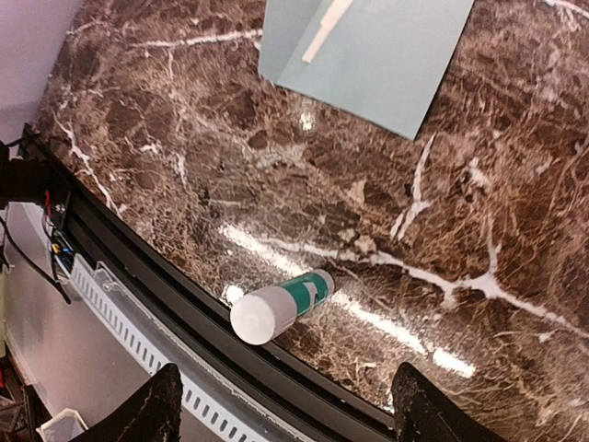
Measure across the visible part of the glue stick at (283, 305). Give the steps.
Physical span ≈ 2.0 cm
Opposite edges: (271, 286), (294, 321)
Span in pixels = sqrt((294 - 271)^2 + (321 - 286)^2) = 42 px
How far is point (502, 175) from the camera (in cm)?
16.1
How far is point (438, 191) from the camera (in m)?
0.18
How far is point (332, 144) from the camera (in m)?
0.21
